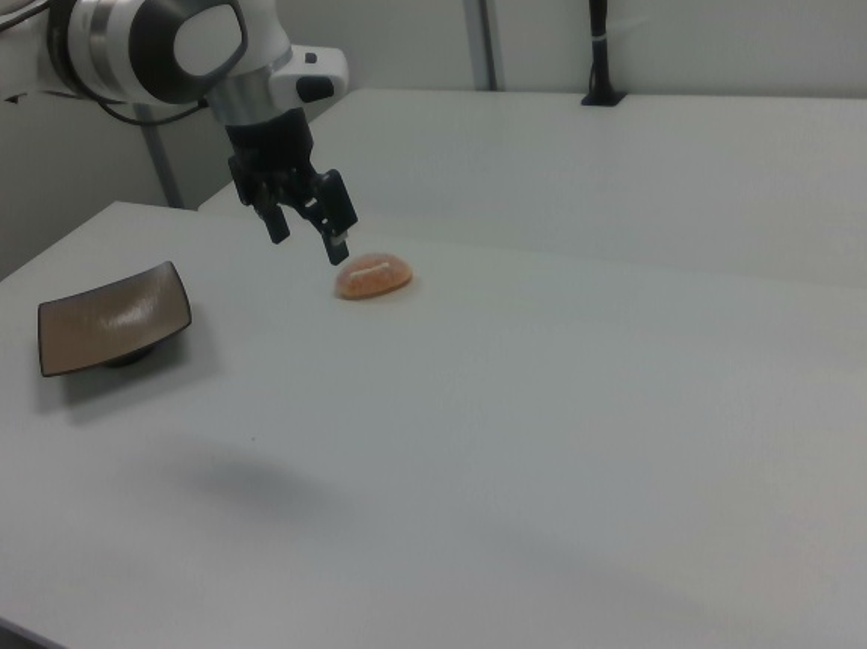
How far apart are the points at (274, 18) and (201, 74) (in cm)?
11.5
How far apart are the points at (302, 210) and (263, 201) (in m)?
0.062
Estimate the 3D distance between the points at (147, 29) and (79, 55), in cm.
7.3
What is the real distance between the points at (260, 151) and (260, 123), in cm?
3.0
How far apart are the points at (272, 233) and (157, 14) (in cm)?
31.7
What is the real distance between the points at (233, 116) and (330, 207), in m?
0.120
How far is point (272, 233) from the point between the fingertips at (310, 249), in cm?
4.7
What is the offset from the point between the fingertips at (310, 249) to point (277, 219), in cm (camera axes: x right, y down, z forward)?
-3.6, -3.2, 1.3
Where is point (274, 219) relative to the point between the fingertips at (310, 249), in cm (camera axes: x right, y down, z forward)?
-3.9, -3.2, 1.0
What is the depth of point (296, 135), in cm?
85.0
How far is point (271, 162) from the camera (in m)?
0.848
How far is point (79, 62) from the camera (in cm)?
72.6
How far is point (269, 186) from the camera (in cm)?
89.9
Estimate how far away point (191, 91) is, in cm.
72.7
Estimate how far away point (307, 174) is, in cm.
87.3
